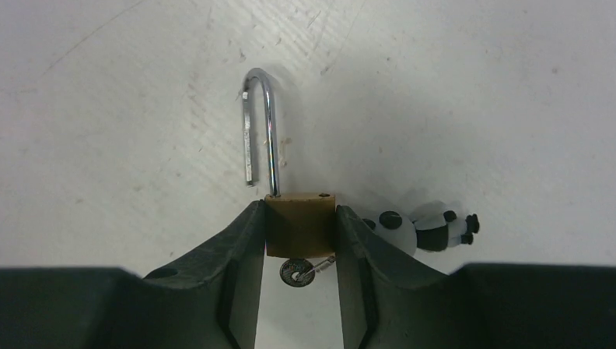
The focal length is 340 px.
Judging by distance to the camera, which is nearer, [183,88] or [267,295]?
[183,88]

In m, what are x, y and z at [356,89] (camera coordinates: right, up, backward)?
(0.022, 0.038, -0.150)

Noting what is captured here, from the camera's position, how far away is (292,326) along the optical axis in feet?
0.605

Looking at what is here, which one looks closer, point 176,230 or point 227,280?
point 227,280

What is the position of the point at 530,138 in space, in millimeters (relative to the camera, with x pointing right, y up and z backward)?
(101, 16, -152)

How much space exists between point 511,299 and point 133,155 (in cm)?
17.0

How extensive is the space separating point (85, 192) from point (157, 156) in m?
0.045

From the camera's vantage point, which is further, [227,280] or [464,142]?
[464,142]

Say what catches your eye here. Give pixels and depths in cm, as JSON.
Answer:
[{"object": "polished steel shackle", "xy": [269, 132], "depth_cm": 15.7}, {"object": "small round-headed key", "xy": [293, 272], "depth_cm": 15.4}, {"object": "brass padlock", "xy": [300, 227], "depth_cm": 14.1}, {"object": "black-and-white panda charm", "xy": [425, 228], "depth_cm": 15.9}]

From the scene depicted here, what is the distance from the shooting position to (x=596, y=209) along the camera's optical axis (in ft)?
0.518

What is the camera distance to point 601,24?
0.138 m

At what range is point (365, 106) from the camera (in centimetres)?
15.2

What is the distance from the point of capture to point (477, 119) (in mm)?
151

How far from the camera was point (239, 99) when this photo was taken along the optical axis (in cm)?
15.5

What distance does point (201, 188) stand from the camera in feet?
0.547

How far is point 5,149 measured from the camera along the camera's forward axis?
0.550ft

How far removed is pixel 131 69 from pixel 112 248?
94 mm

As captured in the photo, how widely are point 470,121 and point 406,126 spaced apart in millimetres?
28
